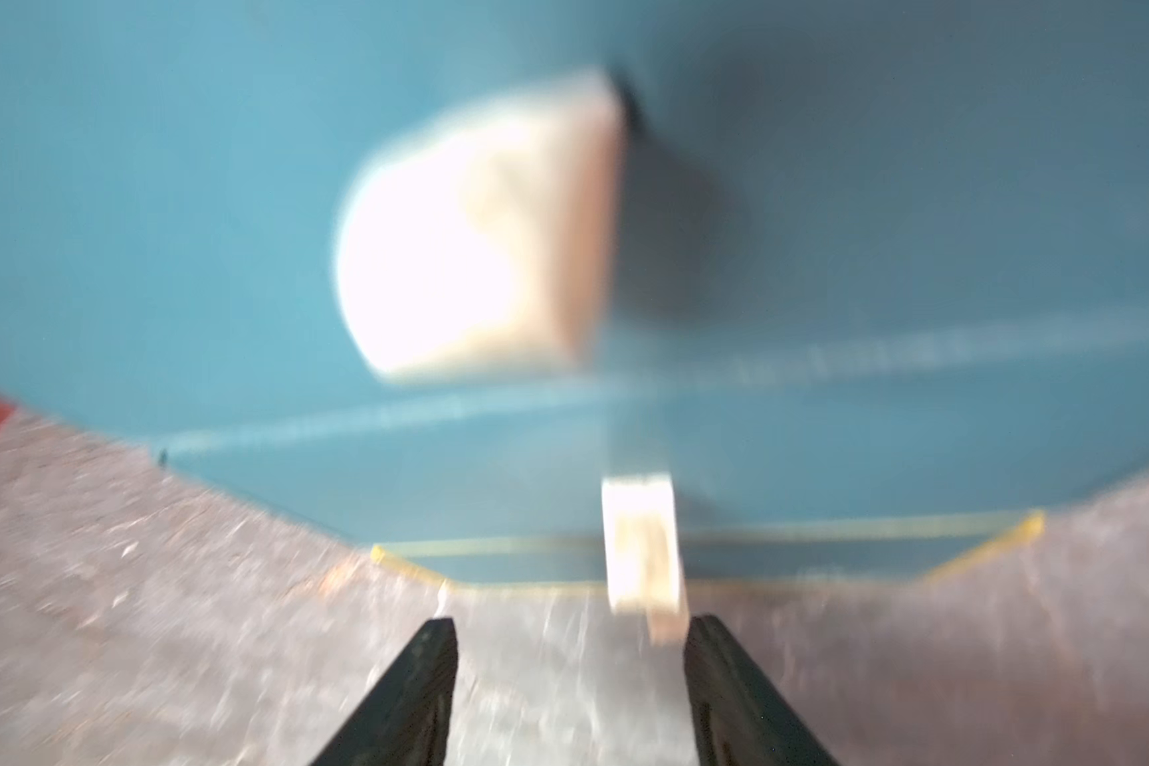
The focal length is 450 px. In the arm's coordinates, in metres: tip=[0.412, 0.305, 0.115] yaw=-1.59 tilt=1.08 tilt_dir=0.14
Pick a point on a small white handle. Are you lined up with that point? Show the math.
Small white handle: at (646, 553)
Going straight down, the gripper lands at: (637, 679)
Error right in the image ≈ 0.020 m
Error up in the image ≈ 0.012 m
Image right, in the arm's axes = (cos(yaw), sin(yaw)) = (cos(-1.59), sin(-1.59)) = (-0.019, -1.000)
Image up, in the arm's axes = (-sin(yaw), cos(yaw)) = (1.000, -0.019)
Move = error right * image right + error up * image up = 0.020 * (-0.019, -1.000) + 0.012 * (1.000, -0.019) = (0.012, -0.020) m
Target = tip + move = (0.412, 0.305) + (0.012, -0.020) = (0.424, 0.285) m
Distance to move = sqrt(0.012^2 + (-0.020)^2) = 0.023 m
Lined up (within 0.02 m)? 0.023 >= 0.02, so no
